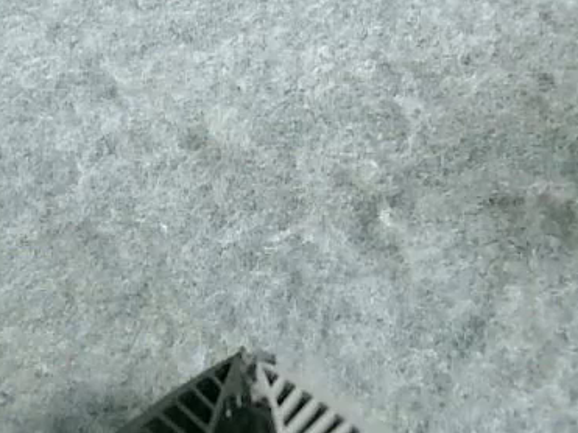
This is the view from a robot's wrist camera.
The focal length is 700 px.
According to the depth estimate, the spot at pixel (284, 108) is 21.8 cm from the camera.
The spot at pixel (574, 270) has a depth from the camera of 18.0 cm.
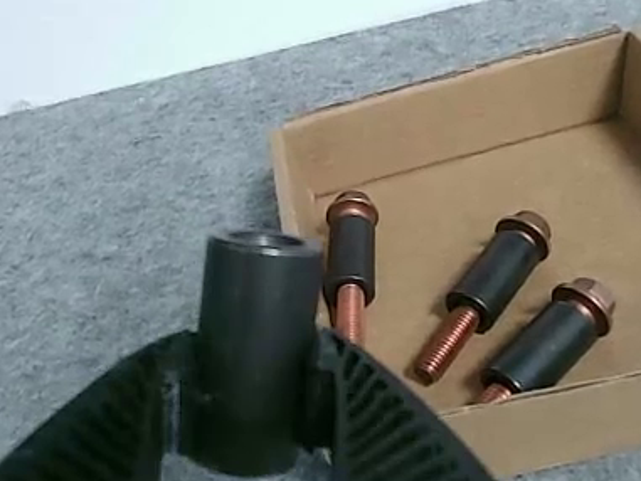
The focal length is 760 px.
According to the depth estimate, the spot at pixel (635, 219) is 27.9 cm from the camera.
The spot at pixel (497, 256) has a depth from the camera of 25.9 cm.
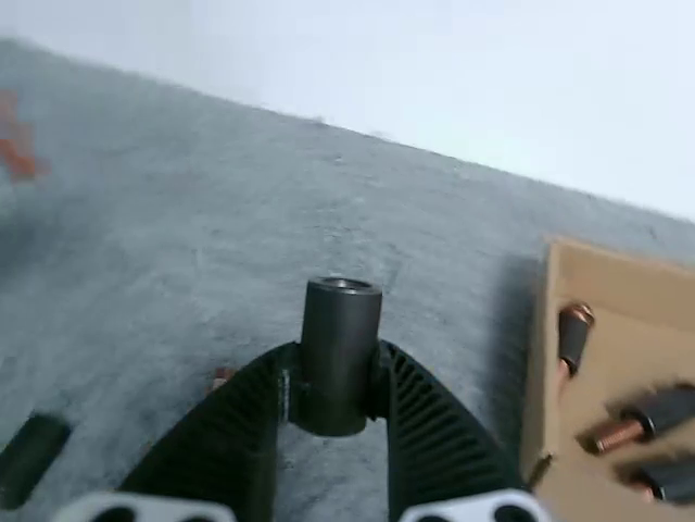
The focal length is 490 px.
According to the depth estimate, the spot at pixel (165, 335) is 25.6 cm from the camera.
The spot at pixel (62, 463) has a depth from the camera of 19.9 cm.
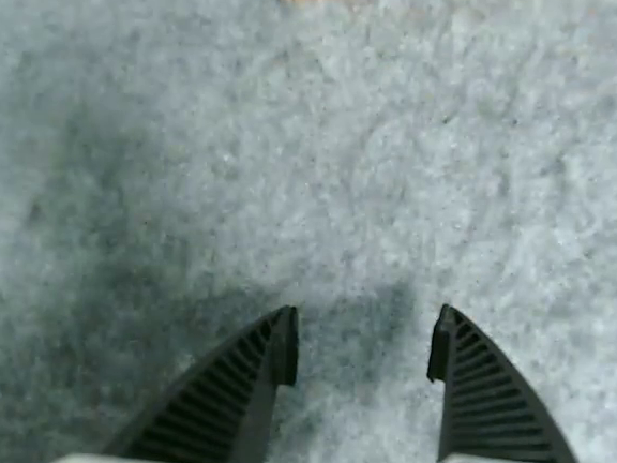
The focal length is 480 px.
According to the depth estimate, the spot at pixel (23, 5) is 16.2 cm from the camera.
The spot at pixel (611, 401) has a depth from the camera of 12.3 cm.
